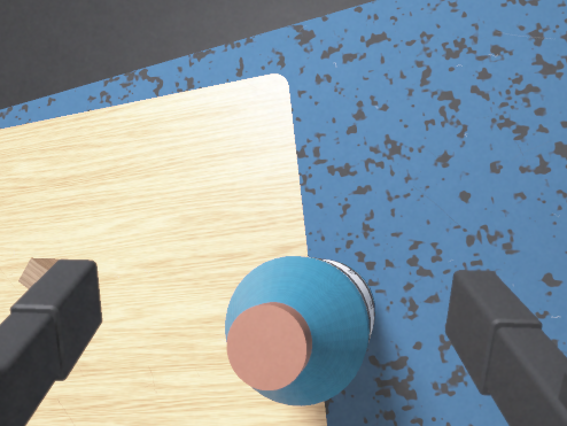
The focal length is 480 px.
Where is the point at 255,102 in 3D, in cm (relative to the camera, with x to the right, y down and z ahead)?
(-2.2, -8.7, 37.0)

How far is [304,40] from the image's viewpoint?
0.367 meters

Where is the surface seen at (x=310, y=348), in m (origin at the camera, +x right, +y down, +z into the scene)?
(0.010, 0.050, 0.180)

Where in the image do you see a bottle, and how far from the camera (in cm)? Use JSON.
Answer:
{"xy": [285, 337], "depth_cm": 17.3}

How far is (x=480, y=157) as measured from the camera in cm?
33.0

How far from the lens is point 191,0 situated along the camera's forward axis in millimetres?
1230

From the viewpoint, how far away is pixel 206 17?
3.984 ft

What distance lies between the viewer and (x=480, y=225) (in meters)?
0.326

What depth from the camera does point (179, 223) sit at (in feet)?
1.221

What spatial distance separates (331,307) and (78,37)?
135.3 cm

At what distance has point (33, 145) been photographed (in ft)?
1.347

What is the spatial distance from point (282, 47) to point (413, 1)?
0.103 m

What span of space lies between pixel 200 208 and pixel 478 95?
0.219 meters

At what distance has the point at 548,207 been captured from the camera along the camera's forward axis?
0.318 m
